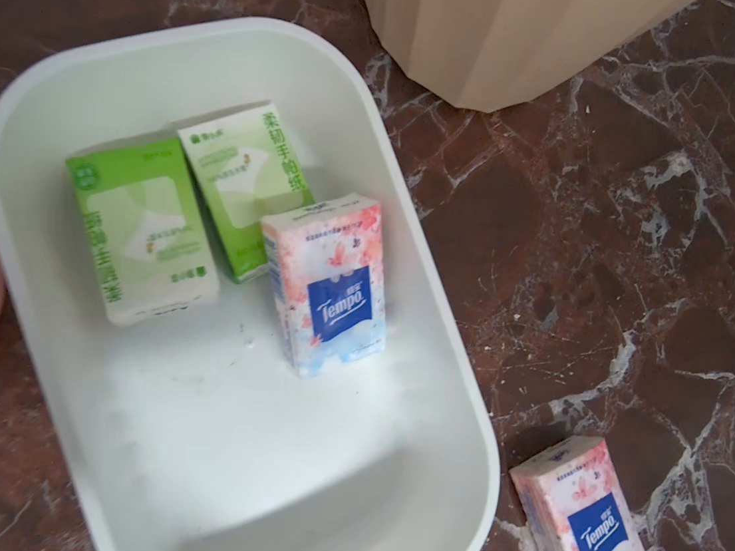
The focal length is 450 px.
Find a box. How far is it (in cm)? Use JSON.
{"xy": [232, 459], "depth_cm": 23.3}
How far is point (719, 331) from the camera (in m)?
0.332
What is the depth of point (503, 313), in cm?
28.8
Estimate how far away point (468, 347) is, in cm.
27.9
